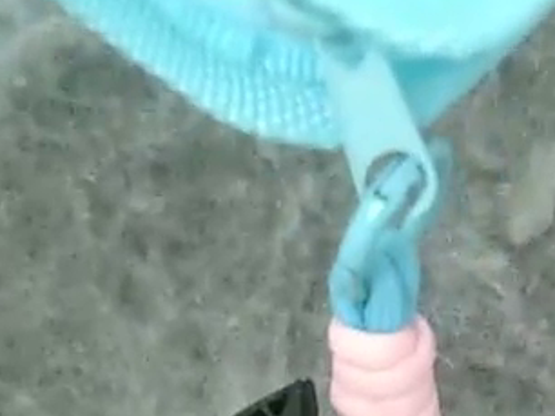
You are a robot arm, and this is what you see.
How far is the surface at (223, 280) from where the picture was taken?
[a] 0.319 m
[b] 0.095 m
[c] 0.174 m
c
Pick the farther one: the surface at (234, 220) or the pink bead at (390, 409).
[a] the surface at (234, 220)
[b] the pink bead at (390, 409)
a
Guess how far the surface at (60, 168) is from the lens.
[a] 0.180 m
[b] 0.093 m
a
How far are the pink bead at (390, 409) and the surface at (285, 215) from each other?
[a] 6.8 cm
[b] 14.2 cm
a
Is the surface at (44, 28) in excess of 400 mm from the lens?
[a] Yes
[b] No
b
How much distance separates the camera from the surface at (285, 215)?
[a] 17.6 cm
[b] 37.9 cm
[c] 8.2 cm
a
